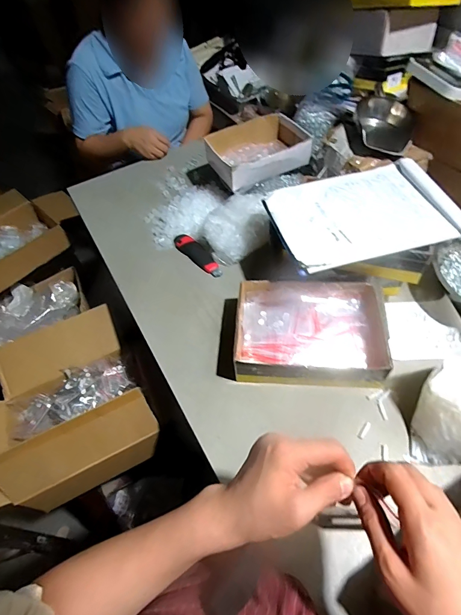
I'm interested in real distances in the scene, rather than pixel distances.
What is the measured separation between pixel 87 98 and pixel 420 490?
4.004 ft

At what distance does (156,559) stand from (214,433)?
0.295 m

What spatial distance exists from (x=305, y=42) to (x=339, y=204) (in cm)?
73.8

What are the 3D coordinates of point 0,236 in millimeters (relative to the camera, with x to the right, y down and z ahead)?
(-792, -244, 1200)

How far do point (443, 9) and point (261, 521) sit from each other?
3.724 feet

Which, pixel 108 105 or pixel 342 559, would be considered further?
pixel 108 105

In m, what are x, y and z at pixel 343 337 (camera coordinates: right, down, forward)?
(0.199, 0.053, 0.610)

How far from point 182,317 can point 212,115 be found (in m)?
0.936

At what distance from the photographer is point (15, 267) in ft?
3.514

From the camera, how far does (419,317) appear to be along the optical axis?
26.50 inches

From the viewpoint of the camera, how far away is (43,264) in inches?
43.12

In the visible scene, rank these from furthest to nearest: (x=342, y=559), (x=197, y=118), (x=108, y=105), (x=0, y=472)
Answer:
(x=197, y=118) → (x=108, y=105) → (x=0, y=472) → (x=342, y=559)

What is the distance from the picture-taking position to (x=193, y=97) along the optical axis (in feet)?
3.910

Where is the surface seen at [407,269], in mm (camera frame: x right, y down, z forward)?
(306, -65, 601)

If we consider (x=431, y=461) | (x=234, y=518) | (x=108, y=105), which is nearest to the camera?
(x=234, y=518)

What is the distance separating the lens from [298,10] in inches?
39.71

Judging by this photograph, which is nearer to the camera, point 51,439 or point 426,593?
point 426,593

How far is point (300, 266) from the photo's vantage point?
551mm

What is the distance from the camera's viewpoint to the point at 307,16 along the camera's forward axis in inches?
39.38

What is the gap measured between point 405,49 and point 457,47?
14.8cm

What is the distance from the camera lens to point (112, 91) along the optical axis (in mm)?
1046

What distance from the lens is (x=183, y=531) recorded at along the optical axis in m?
0.309

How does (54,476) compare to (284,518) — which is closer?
(284,518)
